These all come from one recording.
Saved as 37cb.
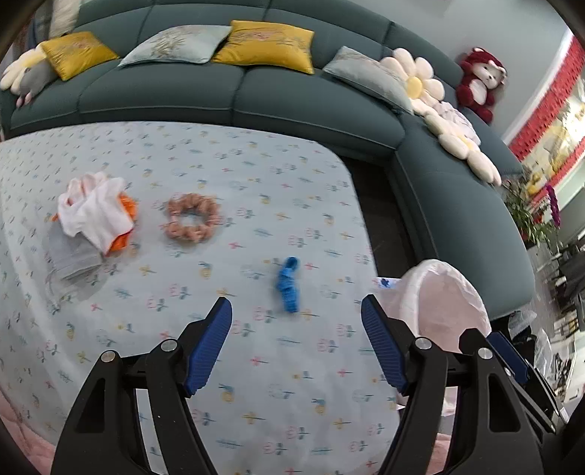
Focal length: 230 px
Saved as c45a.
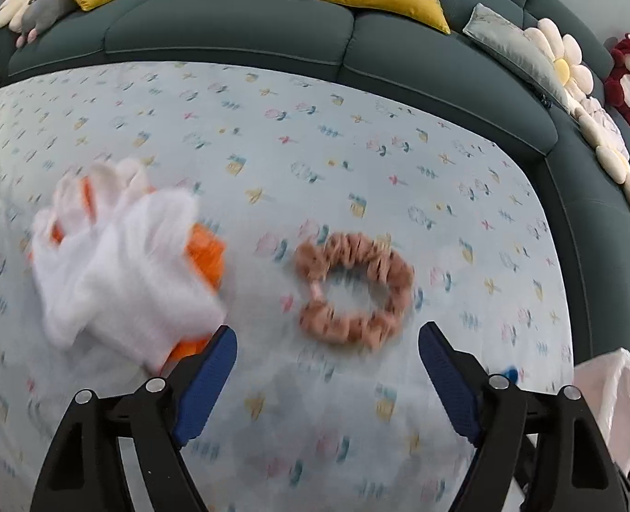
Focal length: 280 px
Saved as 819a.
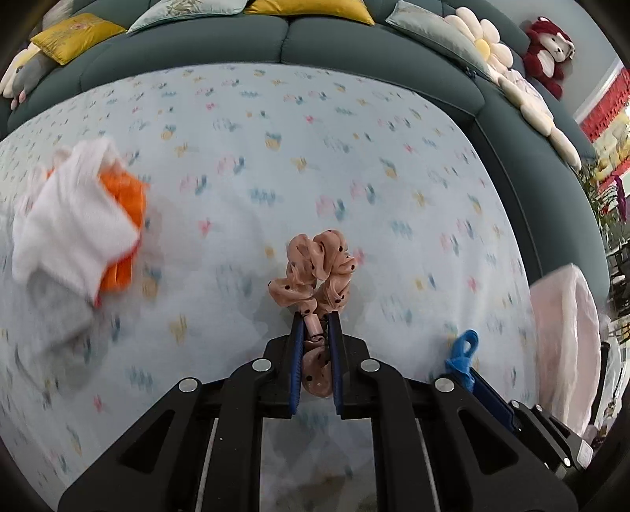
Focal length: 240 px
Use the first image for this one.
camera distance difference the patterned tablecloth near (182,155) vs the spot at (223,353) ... 131 millimeters
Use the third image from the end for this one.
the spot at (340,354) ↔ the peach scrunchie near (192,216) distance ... 249 millimeters
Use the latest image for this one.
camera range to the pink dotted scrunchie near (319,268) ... 109 millimeters
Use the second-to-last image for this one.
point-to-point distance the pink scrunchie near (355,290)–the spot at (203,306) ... 94 millimeters
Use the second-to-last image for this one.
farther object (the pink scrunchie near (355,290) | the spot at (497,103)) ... The spot at (497,103)
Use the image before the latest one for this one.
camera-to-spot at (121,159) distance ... 183 millimeters
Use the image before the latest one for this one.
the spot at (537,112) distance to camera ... 561 millimeters
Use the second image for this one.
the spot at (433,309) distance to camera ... 179 millimeters
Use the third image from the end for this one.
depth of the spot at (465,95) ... 1060 millimeters
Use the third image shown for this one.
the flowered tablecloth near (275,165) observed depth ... 165 millimeters
